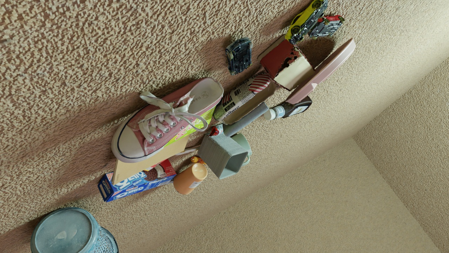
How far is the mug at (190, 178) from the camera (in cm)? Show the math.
Endpoints: (176, 190), (205, 165)
True size ≈ 12.6 cm
Apparent size = sqrt((205 - 176)^2 + (190 - 165)^2) = 38 px
Focal length ≈ 320 px
Depth = focal length * true size / apparent size = 320 * 12.6 / 38 = 106.1 cm
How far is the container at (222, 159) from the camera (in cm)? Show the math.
Endpoints: (202, 140), (239, 169)
True size ≈ 13.9 cm
Apparent size = sqrt((239 - 202)^2 + (169 - 140)^2) = 47 px
Depth = focal length * true size / apparent size = 320 * 13.9 / 47 = 94.6 cm
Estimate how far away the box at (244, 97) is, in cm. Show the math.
Endpoints: (215, 119), (271, 79)
True size ≈ 16.4 cm
Apparent size = sqrt((271 - 215)^2 + (119 - 79)^2) = 69 px
Depth = focal length * true size / apparent size = 320 * 16.4 / 69 = 76.1 cm
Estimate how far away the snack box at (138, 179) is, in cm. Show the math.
Endpoints: (99, 190), (172, 167)
True size ≈ 20.8 cm
Apparent size = sqrt((172 - 99)^2 + (190 - 167)^2) = 77 px
Depth = focal length * true size / apparent size = 320 * 20.8 / 77 = 86.4 cm
